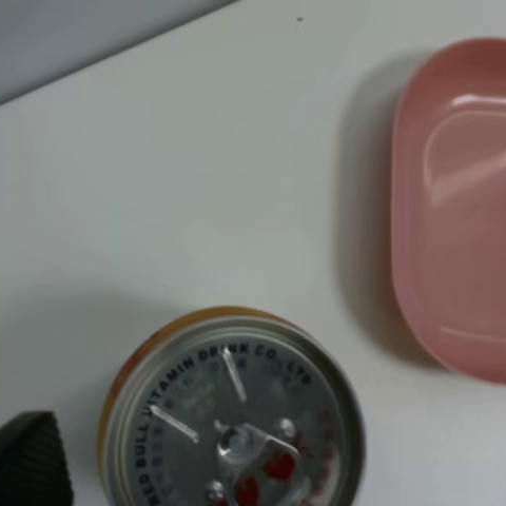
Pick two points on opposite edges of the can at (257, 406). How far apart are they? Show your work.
True size ~ 5.7 cm
Endpoints: (102, 406), (357, 406)
Apparent size = 357 - 102 = 255 px
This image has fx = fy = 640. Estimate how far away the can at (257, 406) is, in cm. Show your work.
Distance from the camera = focal length * true size / apparent size = 640 * 5.7 / 255 = 14.3 cm
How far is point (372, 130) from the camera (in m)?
0.254
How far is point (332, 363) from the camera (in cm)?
14.7
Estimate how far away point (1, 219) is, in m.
0.217
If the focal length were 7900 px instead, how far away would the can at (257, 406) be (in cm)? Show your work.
Distance from the camera = focal length * true size / apparent size = 7900 * 5.7 / 255 = 176.6 cm
